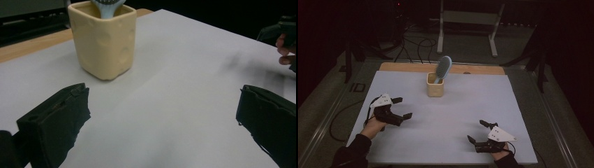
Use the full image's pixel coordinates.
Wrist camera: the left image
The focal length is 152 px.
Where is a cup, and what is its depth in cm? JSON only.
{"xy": [103, 39], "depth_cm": 21.3}
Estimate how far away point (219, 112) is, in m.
0.253
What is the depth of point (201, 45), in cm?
42.6
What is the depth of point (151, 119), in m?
0.226
